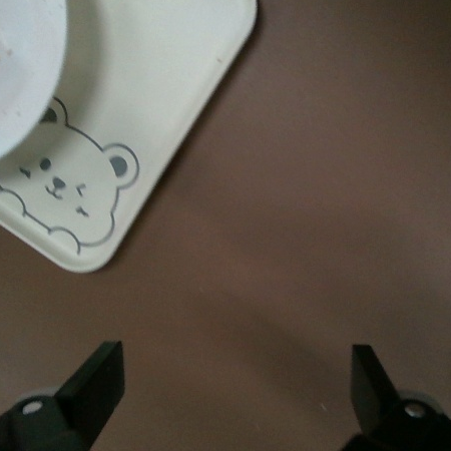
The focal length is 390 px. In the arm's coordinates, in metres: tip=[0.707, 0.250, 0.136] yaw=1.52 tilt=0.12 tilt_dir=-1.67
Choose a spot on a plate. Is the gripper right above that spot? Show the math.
Plate: at (6, 14)
Spot straight below the gripper: (273, 265)
Error right in the picture ≈ -0.197 m
Error up in the picture ≈ 0.194 m
Picture right, in the arm's axes = (cos(yaw), sin(yaw)) = (cos(1.52), sin(1.52)) = (0.051, 0.999)
Picture up, in the arm's axes = (-sin(yaw), cos(yaw)) = (-0.999, 0.051)
Move = error right × picture right + error up × picture up = -0.197 × (0.051, 0.999) + 0.194 × (-0.999, 0.051) = (-0.204, -0.187) m
Target = tip + move = (0.707, 0.250) + (-0.204, -0.187) = (0.503, 0.063) m
Distance to move = √((-0.204)² + (-0.187)²) = 0.277 m
Lined up (within 0.02 m)? 0.277 ≥ 0.02, so no
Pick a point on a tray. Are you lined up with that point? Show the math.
Tray: at (155, 37)
Spot straight below the gripper: (273, 265)
Error right in the picture ≈ -0.088 m
Error up in the picture ≈ 0.178 m
Picture right, in the arm's axes = (cos(yaw), sin(yaw)) = (cos(1.52), sin(1.52)) = (0.051, 0.999)
Picture up, in the arm's axes = (-sin(yaw), cos(yaw)) = (-0.999, 0.051)
Move = error right × picture right + error up × picture up = -0.088 × (0.051, 0.999) + 0.178 × (-0.999, 0.051) = (-0.182, -0.079) m
Target = tip + move = (0.707, 0.250) + (-0.182, -0.079) = (0.525, 0.171) m
Distance to move = √((-0.182)² + (-0.079)²) = 0.198 m
Lined up (within 0.02 m)? 0.198 ≥ 0.02, so no
